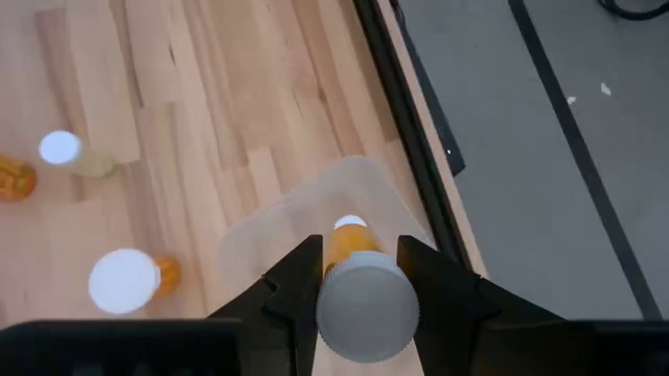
In comparison to the bottle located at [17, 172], how is the white cap located at [368, 299] placed relative to the camera: closer or farther?
Closer.

To be placed on the white cap located at [368, 299], does the bottle have to go down or up in the frame?
Down.

Can you confirm whether the white cap located at [368, 299] is narrower than 2 in?
Yes.

Find the bottle in the image. Is the white cap located at [368, 299] to the right or left of it?
Right.

